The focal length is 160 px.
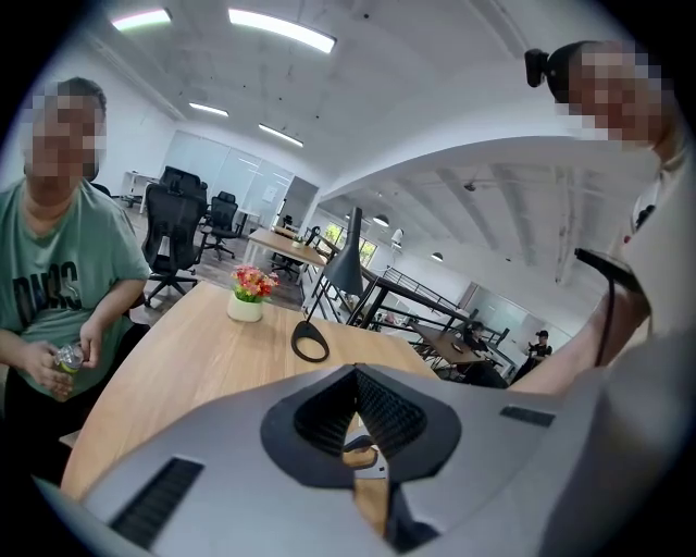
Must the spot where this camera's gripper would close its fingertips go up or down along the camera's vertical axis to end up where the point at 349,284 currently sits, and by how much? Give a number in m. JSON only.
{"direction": "up", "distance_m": 0.040}

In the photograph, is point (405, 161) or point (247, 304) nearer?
point (247, 304)

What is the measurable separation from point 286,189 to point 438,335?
5.368m

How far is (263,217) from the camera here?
4506 mm

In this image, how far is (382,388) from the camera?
0.076m

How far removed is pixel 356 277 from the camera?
1.611ft

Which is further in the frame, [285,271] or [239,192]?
[239,192]

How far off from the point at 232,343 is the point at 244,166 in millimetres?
5495

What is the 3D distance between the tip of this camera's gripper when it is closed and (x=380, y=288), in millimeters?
1330

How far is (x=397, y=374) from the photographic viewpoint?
93 mm

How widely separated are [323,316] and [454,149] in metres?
2.093

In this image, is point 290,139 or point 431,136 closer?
point 431,136

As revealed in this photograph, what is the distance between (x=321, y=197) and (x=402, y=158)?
3.890 metres

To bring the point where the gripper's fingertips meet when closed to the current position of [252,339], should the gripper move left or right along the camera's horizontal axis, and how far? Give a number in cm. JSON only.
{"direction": "left", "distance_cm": 31.8}

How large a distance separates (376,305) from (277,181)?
16.315 ft

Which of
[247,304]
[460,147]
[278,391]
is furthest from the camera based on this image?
[460,147]

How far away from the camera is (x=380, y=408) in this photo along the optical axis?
75 millimetres

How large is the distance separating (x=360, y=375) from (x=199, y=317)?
22.74 inches

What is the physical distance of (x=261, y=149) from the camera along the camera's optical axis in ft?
12.198

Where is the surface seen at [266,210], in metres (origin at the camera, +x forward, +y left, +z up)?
(4.479, 2.536, 2.121)

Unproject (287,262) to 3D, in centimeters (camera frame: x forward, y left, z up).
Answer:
(326.3, 129.4, 35.5)

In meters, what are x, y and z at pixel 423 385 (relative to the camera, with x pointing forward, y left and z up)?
(0.073, -0.039, -0.056)

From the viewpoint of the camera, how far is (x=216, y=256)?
2383 mm

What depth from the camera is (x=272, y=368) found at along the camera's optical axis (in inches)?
15.94

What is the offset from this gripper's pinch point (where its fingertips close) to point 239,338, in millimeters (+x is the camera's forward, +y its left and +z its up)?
(325, 349, -129)

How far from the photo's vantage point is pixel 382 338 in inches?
36.10

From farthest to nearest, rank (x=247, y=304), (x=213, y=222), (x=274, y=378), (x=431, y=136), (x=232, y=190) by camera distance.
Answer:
1. (x=232, y=190)
2. (x=213, y=222)
3. (x=431, y=136)
4. (x=247, y=304)
5. (x=274, y=378)
